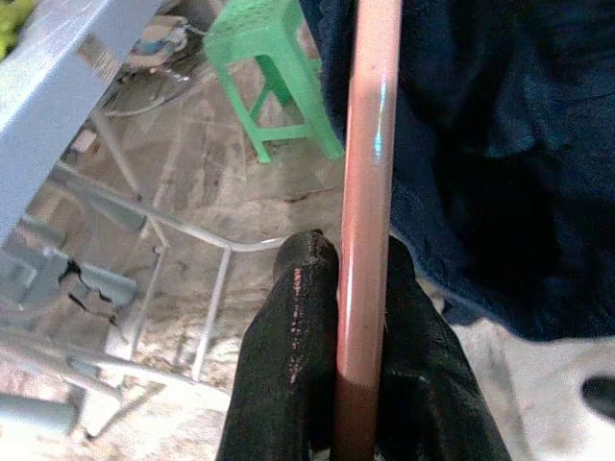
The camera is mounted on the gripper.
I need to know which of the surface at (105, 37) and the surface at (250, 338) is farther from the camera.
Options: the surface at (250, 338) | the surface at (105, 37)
the surface at (105, 37)
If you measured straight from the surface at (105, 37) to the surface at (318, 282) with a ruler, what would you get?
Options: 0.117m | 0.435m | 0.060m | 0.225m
0.435m
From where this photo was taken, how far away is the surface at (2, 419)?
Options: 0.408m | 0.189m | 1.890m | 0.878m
0.878m
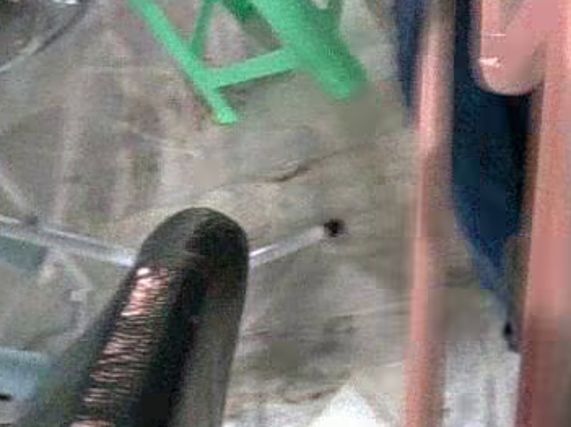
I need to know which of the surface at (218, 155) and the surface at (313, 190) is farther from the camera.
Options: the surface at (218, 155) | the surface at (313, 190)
the surface at (218, 155)
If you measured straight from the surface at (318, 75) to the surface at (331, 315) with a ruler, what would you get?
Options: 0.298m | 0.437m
0.437m
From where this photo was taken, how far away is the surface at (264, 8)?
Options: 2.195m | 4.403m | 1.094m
1.094m
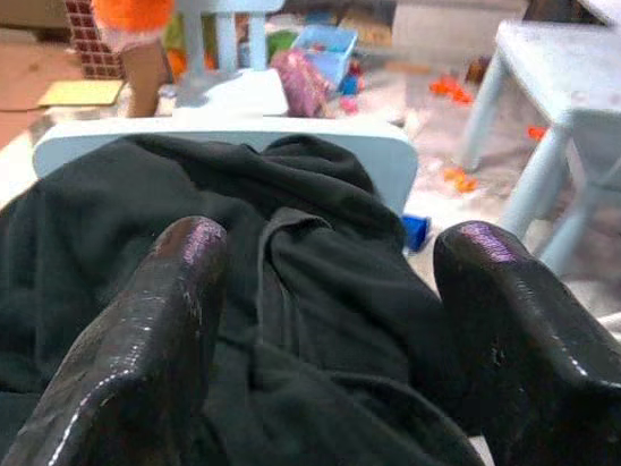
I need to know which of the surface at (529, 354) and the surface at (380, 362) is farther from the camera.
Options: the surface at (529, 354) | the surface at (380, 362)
the surface at (380, 362)
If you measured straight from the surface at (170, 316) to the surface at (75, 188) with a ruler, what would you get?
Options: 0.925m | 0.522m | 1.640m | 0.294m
0.294m
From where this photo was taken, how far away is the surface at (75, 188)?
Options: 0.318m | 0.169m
0.318m
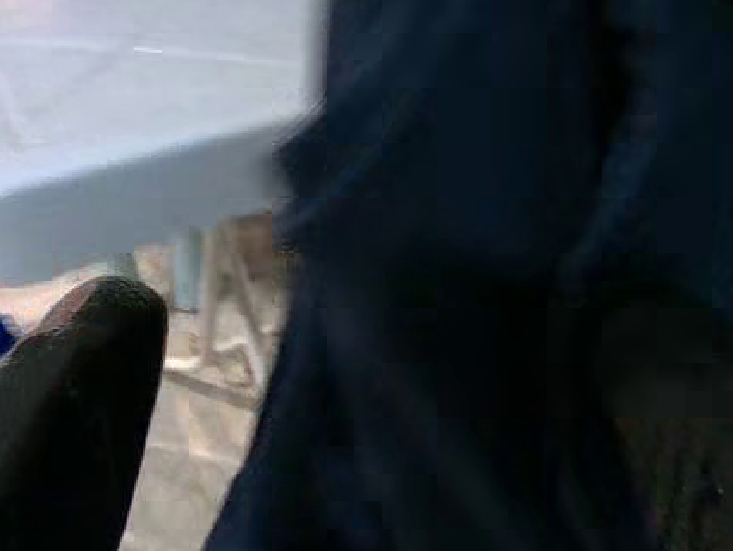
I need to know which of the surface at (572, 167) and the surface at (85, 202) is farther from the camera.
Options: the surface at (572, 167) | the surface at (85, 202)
the surface at (85, 202)
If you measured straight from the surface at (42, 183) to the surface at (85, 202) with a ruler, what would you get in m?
0.017m
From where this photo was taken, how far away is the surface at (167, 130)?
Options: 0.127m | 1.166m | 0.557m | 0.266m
0.266m
